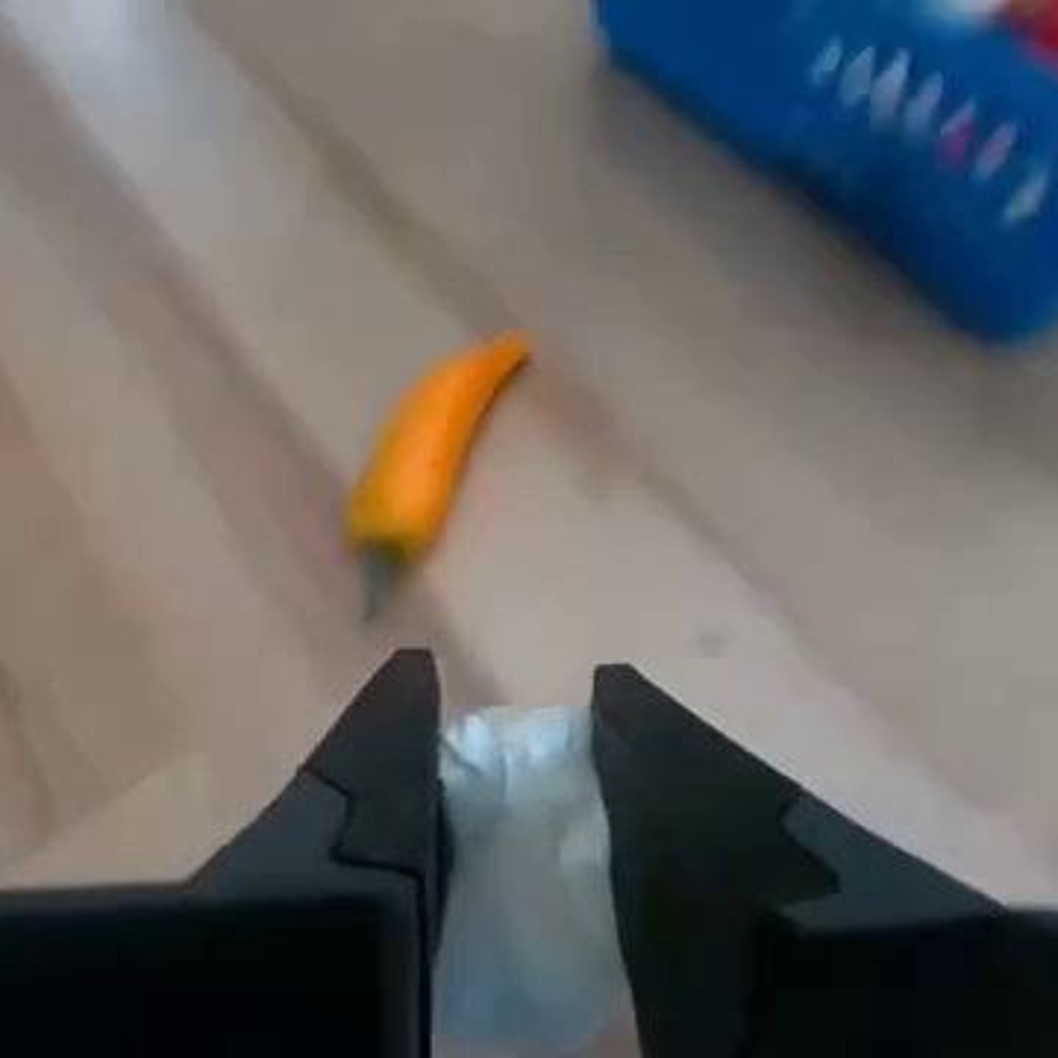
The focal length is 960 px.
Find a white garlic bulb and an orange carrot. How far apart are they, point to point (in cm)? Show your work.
White garlic bulb: pixel (524, 839), depth: about 9.3 cm
Orange carrot: pixel (430, 445), depth: about 16.7 cm
Difference across the image: about 4.6 cm
Depth difference = 16.7 - 9.3 = 7.4 cm
Distance = sqrt(difference across the image^2 + depth difference^2) = sqrt(4.6^2 + 7.4^2) = 8.7 cm
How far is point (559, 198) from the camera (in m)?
0.207
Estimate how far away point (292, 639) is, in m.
0.166
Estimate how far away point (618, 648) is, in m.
0.156
